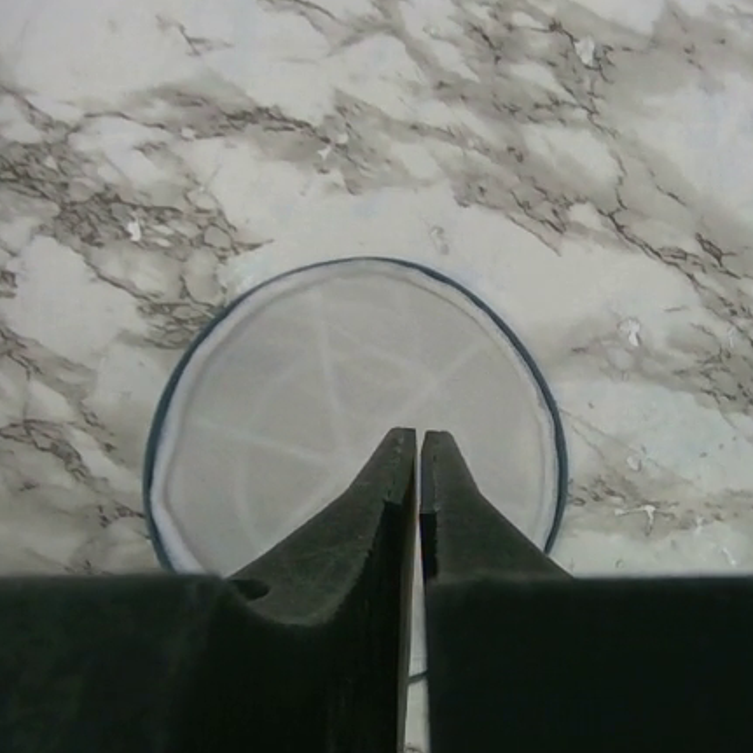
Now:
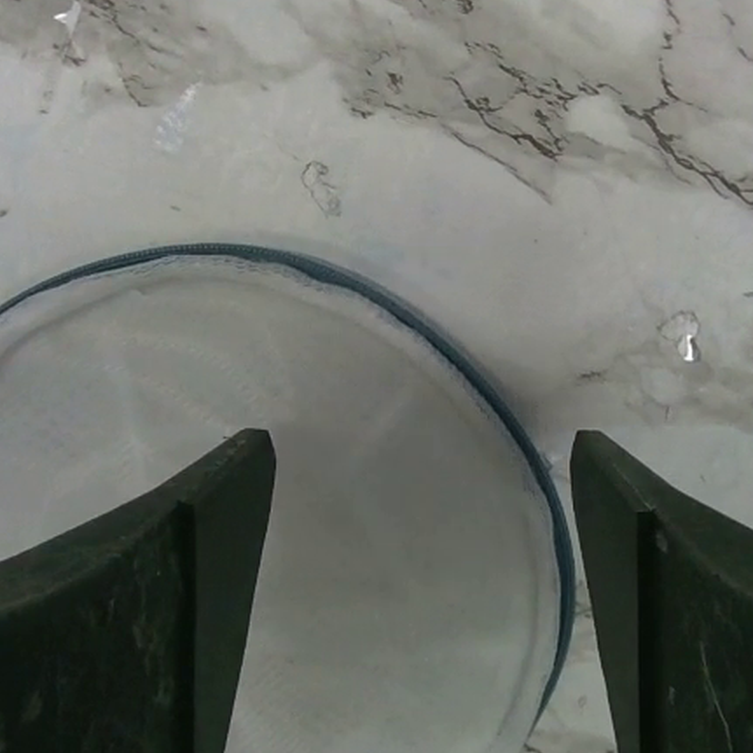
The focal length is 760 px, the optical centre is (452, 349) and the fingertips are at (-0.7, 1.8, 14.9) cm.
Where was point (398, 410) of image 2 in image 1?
[471, 354]
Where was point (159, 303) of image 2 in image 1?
[350, 284]
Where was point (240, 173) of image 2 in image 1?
[397, 229]
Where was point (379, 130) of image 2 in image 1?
[472, 213]
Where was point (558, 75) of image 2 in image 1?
[564, 193]
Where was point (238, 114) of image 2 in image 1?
[400, 201]
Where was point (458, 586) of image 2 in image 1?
[497, 467]
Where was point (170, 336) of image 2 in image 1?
[351, 304]
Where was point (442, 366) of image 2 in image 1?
[498, 332]
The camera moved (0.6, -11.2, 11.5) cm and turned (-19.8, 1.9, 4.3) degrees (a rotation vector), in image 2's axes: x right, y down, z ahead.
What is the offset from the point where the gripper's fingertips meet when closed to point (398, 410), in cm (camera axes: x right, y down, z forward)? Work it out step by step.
Same point in image 1: (471, 354)
Lens distortion: small
Without the rotation = (471, 354) rotated by (19.8, -1.9, -4.3) degrees = (436, 81)
Parallax in y = 81 - 410 = -329 px
Pixels from centre = 81 - 349 = -268 px
Depth = (focal length * move down - pixels from centre * move ahead) / parallax = (760 * (-11.2) - (-268) * 11.5) / (-329) = (-8512 - (-3082)) / (-329) = -5430 / (-329) = 16.5 cm
Right of the camera = (x - centre x) * depth / focal length = (398 - 452) * 16.5 / 760 = -1.2 cm
Down from the camera = (y - centre y) * depth / focal length = (410 - 349) * 16.5 / 760 = 1.3 cm
Offset = (right, down, depth) - fingertips = (-1.2, 1.3, 16.5) - (-0.7, 1.8, 14.9) = (-0.5, -0.5, 1.6) cm
Between the fingers? maybe
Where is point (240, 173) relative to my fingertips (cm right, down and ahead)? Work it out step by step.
Same point in image 1: (397, 229)
Lens distortion: small
Without the rotation = (397, 229) rotated by (19.8, -1.9, -4.3) degrees = (342, -63)
Parallax in y = -63 - 173 = -236 px
Pixels from centre = -63 - 349 = -412 px
Depth = (focal length * move down - pixels from centre * move ahead) / parallax = (760 * (-11.2) - (-412) * 11.5) / (-236) = (-8512 - (-4738)) / (-236) = -3774 / (-236) = 16.0 cm
Right of the camera = (x - centre x) * depth / focal length = (240 - 452) * 16.0 / 760 = -4.5 cm
Down from the camera = (y - centre y) * depth / focal length = (173 - 349) * 16.0 / 760 = -3.7 cm
Offset = (right, down, depth) - fingertips = (-4.5, -3.7, 16.0) - (-0.7, 1.8, 14.9) = (-3.8, -5.5, 1.1) cm
Between the fingers? no
